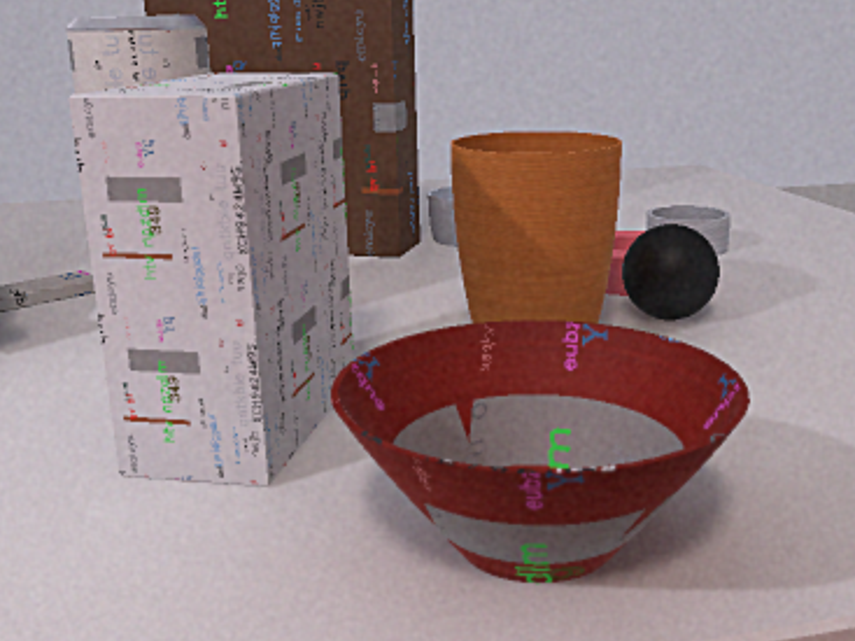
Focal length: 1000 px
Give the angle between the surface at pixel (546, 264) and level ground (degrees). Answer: 84
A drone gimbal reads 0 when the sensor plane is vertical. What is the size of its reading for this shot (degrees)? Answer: 17
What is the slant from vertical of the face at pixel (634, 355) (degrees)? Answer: 32
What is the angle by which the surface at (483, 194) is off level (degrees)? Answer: 88
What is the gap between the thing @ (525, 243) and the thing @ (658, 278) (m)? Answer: 0.016
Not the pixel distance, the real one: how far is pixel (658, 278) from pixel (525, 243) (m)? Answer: 0.076
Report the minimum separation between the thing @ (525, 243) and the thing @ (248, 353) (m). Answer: 0.052
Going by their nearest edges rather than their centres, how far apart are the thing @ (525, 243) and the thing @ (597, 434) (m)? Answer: 0.084
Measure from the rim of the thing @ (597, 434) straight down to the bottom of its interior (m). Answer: 0.043
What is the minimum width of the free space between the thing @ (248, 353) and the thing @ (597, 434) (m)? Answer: 0.032
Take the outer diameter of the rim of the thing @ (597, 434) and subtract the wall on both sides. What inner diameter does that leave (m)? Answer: 0.100
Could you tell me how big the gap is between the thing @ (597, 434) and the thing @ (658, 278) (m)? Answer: 0.137
